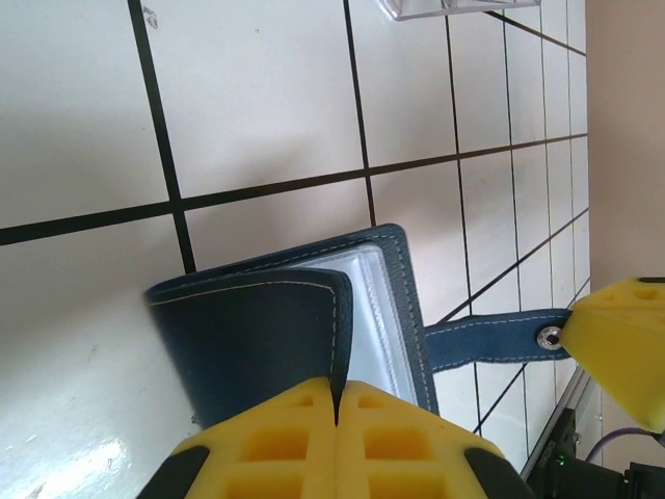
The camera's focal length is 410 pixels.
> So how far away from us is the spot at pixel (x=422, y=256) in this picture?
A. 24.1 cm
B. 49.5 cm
A
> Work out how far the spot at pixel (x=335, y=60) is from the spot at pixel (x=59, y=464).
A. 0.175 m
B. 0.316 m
A
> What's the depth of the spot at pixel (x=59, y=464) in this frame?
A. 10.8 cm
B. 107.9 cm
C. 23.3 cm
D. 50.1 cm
A
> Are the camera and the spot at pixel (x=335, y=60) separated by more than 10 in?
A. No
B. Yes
A
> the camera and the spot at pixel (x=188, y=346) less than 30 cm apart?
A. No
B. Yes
B
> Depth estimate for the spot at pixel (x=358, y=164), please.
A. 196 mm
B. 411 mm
A
